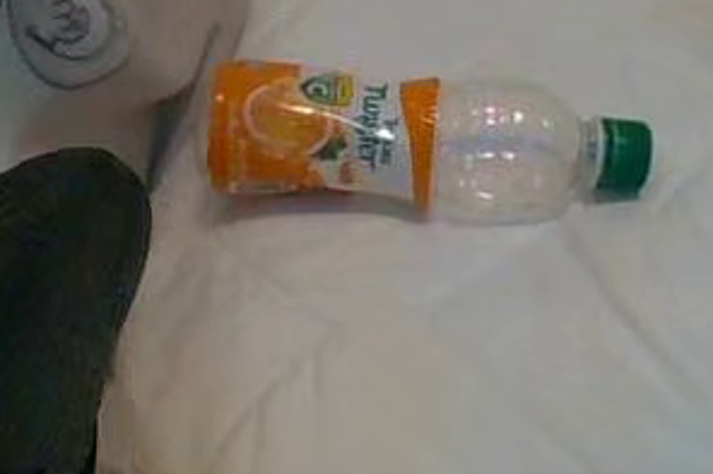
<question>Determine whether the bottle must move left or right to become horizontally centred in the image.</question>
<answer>Left.</answer>
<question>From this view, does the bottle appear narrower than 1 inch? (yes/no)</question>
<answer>No.</answer>
